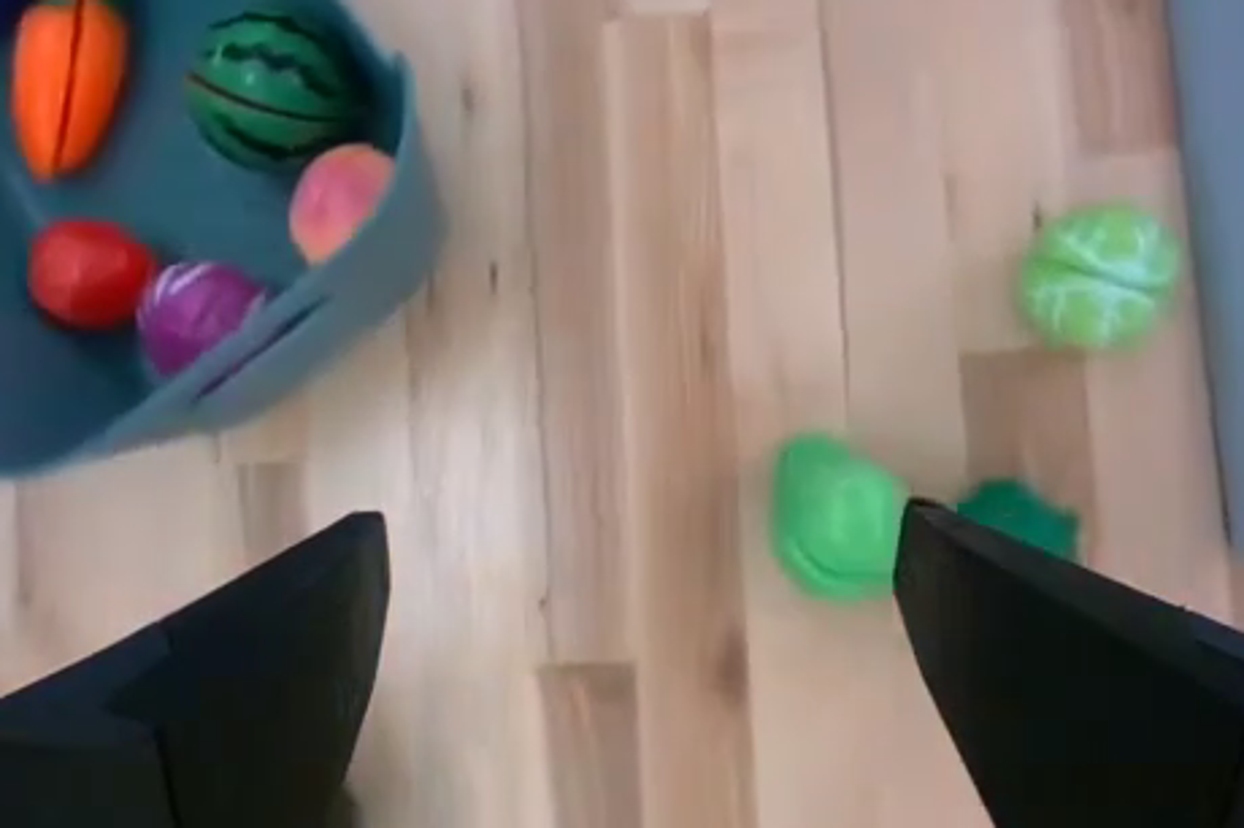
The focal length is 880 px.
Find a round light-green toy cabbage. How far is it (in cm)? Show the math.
Position in the image: (1093, 280)
Opposite edges: (1099, 207), (1099, 350)
Apparent size = 350 - 207 = 143 px
Real size ~ 5.0 cm
Distance = focal length * real size / apparent size = 880 * 5.0 / 143 = 30.8 cm
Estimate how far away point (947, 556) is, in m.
0.092
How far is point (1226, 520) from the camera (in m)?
0.325
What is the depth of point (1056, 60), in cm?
34.5
